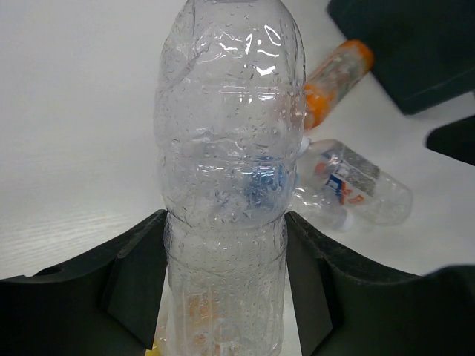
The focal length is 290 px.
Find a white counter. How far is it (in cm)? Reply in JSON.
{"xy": [75, 111], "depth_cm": 33.6}
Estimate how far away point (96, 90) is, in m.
0.350
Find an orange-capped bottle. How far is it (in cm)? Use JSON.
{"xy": [335, 78], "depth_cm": 40.8}
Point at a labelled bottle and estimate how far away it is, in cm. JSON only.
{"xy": [352, 182], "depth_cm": 37.7}
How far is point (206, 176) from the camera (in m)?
0.137
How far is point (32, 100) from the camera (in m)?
0.323
